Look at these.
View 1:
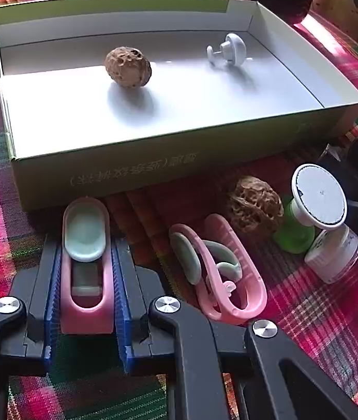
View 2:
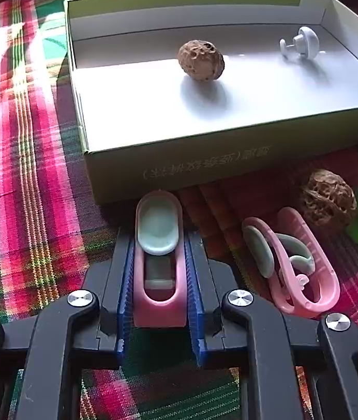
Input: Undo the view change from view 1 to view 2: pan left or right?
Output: right
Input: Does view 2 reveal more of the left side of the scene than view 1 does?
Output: yes
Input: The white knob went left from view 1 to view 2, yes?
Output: no
